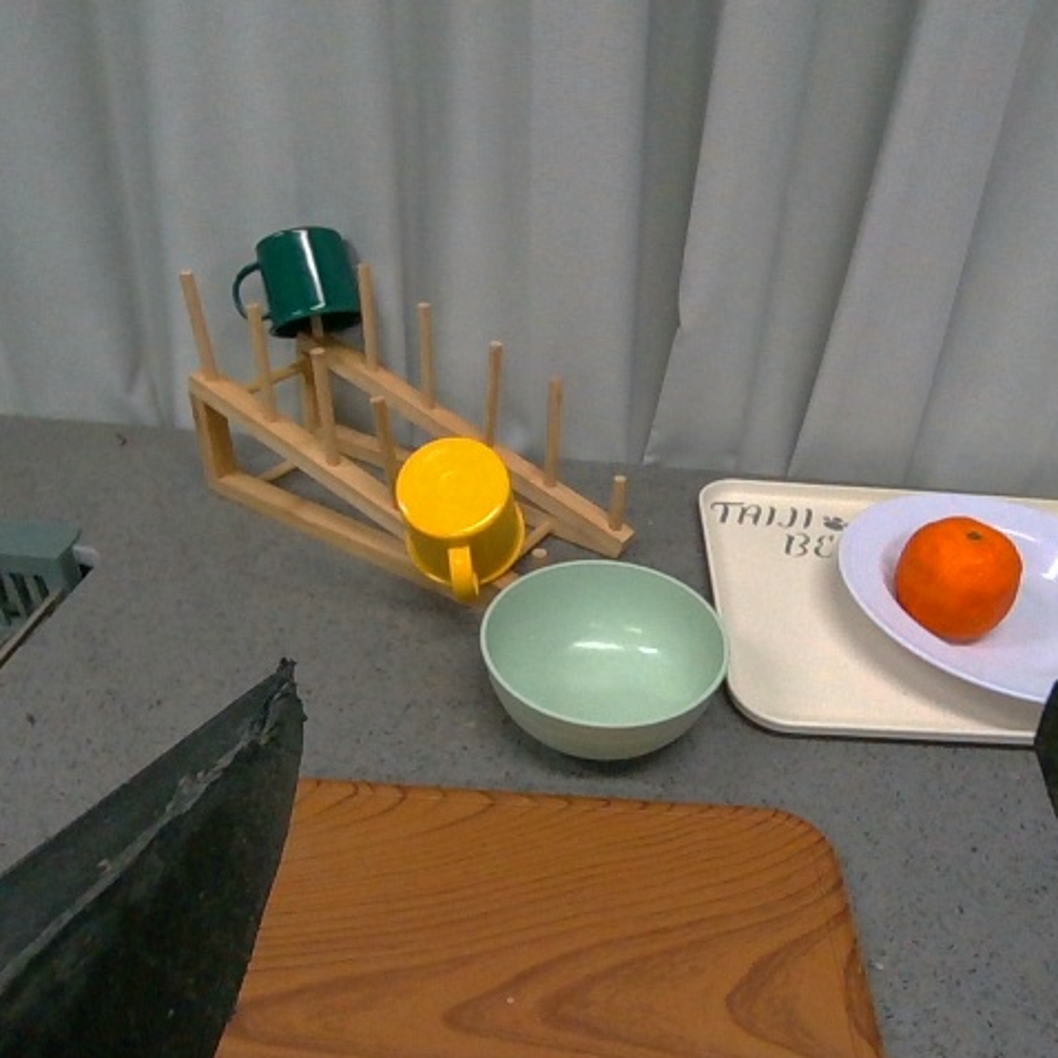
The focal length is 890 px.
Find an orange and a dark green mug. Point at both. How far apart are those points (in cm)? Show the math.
Orange: at (959, 565), depth ≈ 54.2 cm
Dark green mug: at (308, 277), depth ≈ 65.9 cm
Gap in the image plane ≈ 48.6 cm
Depth gap = 65.9 − 54.2 = 11.7 cm
Distance = √(gap in the image plane² + depth gap²) = √(48.6² + 11.7²) = 50.0 cm
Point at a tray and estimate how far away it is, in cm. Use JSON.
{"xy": [815, 669], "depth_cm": 55.3}
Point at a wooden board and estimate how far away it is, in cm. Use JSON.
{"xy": [445, 924], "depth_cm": 38.4}
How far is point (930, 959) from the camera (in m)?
0.390
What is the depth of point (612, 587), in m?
0.541
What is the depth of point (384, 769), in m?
0.466
